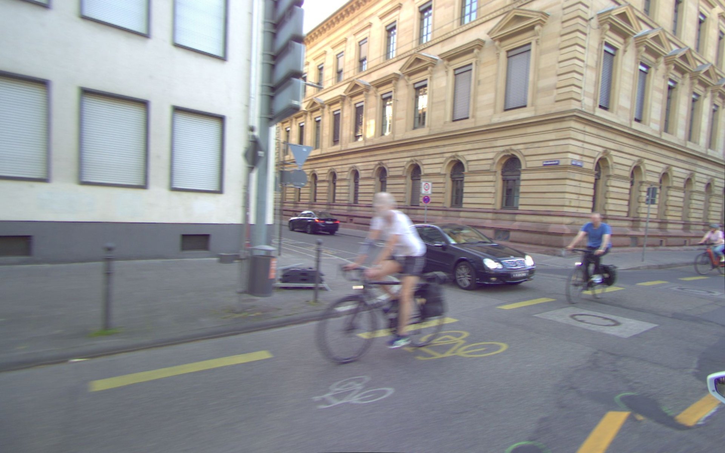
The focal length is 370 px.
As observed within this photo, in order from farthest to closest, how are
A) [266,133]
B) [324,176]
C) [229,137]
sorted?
[324,176] > [229,137] > [266,133]

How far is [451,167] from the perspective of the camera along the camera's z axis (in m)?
21.1

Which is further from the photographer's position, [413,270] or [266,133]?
[266,133]

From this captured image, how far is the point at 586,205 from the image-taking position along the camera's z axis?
16752 mm

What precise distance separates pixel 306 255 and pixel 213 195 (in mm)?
3716

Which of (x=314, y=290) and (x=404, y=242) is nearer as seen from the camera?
(x=404, y=242)

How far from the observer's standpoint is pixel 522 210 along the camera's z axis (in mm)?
16884

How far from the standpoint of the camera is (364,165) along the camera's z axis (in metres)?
26.9

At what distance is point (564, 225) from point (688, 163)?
13.9 m

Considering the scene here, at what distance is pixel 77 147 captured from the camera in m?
8.28

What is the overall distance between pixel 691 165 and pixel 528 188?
14.3 meters

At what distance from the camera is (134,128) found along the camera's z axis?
8.98 meters

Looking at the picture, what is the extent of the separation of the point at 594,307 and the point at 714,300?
127 inches

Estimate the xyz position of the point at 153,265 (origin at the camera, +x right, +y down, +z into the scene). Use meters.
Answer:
(-4.97, 0.81, 8.70)

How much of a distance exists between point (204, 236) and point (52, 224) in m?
3.22

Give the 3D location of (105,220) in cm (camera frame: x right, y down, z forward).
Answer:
(-602, -20, 860)

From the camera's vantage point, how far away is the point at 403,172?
23.7 metres

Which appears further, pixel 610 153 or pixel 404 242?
pixel 610 153

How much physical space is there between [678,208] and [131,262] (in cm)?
2922

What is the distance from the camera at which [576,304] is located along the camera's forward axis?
685 centimetres

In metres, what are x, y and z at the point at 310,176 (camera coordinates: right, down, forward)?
(-5.03, -4.63, 34.18)

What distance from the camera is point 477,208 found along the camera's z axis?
18851 mm

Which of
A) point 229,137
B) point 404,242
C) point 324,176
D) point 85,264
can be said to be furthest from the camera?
point 324,176
